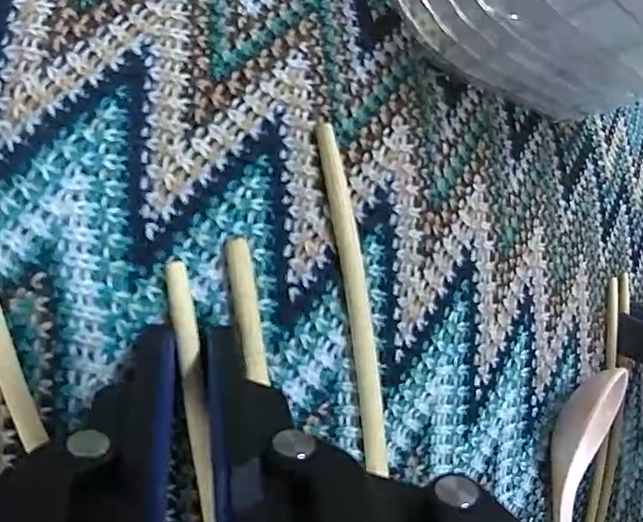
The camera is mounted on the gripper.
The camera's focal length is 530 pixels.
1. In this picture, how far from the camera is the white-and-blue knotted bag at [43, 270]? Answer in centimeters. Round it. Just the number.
Not in view.
2. From where the camera is, is pixel [453, 499] the more distant one compared to pixel [125, 66]?
Nope.
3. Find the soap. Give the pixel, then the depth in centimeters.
No soap visible.
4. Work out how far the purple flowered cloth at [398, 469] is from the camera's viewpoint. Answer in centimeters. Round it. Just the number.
No purple flowered cloth in view.
5. how far apart pixel [623, 359] and the zigzag-knit cloth at [27, 9]
Answer in centimeters. Round it. Just the number.
29
6. Compute the depth of pixel [599, 480] in camera coordinates. Answer in centimeters. Round it. Just the number.
23
